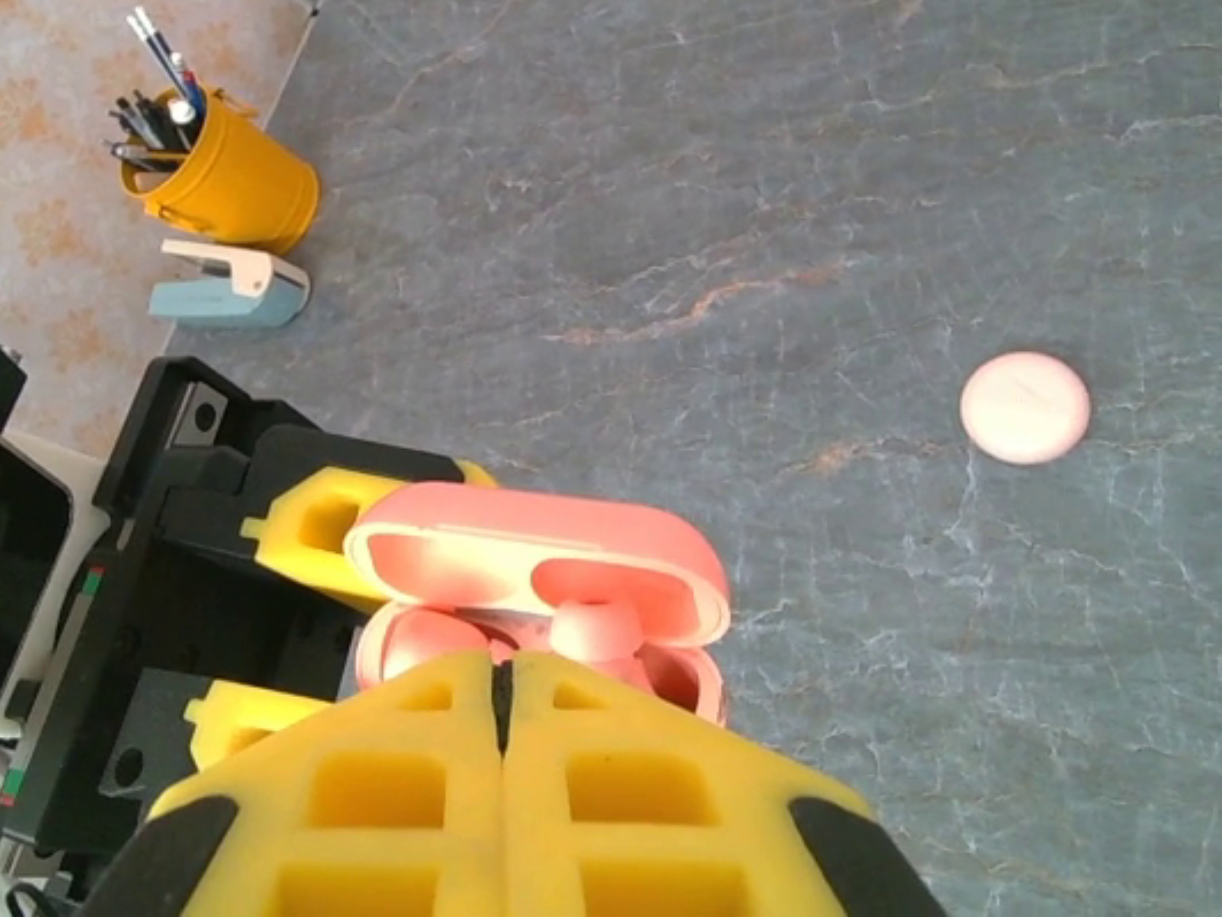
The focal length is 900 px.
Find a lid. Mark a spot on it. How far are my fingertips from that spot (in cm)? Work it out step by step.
Where the fingertips would meet: at (513, 695), depth ≈ 9.3 cm
Lid: at (467, 548), depth ≈ 13.4 cm
Ahead = object depth − fingertip depth = 13.4 − 9.3 = 4.1 cm
Right of the fingertips ≈ -0.7 cm
Down from the fingertips ≈ -0.7 cm
Distance = √(ahead² + right² + down²) = √(4.1² + (-0.7)² + (-0.7)²) = 4.2 cm
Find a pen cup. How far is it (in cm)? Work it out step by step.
Position in the image: (242, 191)
Edge pixels: (183, 228), (273, 139)
Apparent span = √((273 − 183)² + (228 − 139)²) = 127 px
Real span ≈ 9.4 cm
Distance from the camera = focal length × real span / apparent span = 900 × 9.4 / 127 = 66.6 cm
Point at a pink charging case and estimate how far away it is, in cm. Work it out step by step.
Position in the image: (609, 584)
Edge pixels: (371, 580), (727, 617)
Apparent span = √((727 − 371)² + (617 − 580)²) = 358 px
Real span ≈ 5.6 cm
Distance from the camera = focal length × real span / apparent span = 900 × 5.6 / 358 = 14.1 cm
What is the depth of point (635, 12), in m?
0.605
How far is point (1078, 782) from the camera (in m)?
0.346
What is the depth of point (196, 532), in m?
0.166
